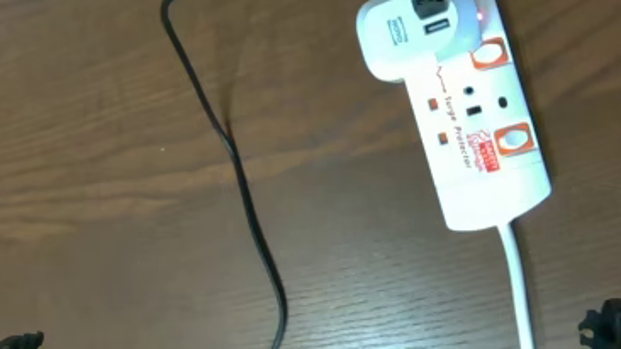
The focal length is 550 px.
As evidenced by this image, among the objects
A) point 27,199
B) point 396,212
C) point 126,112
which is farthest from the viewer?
point 27,199

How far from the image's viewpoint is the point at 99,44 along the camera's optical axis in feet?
1.466

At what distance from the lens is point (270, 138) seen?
405 mm

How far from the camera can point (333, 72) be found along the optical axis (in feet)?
1.266

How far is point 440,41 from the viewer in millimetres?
304

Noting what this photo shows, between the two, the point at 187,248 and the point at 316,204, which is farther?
the point at 187,248

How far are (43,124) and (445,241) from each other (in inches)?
13.79

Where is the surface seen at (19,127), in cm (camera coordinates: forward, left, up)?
(48.1, 26.0, 4.2)

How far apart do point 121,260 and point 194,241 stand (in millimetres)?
73

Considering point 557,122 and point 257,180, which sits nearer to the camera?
point 557,122

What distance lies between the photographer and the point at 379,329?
0.392 metres

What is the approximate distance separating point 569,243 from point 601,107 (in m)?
0.086

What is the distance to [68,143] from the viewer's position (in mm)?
465

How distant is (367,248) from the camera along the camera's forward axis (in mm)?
389

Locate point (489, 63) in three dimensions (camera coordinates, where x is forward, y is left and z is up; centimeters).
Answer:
(33.1, -10.7, 6.7)

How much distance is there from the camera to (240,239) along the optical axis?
0.420 metres

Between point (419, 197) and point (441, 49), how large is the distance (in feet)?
0.359

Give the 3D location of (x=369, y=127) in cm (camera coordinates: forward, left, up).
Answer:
(38.1, -4.0, 3.2)

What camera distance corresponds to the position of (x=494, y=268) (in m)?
0.363

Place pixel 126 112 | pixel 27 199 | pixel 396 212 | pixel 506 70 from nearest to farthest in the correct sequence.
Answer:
pixel 506 70 < pixel 396 212 < pixel 126 112 < pixel 27 199

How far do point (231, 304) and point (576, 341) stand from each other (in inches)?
9.45

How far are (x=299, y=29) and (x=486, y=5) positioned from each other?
12.8 centimetres
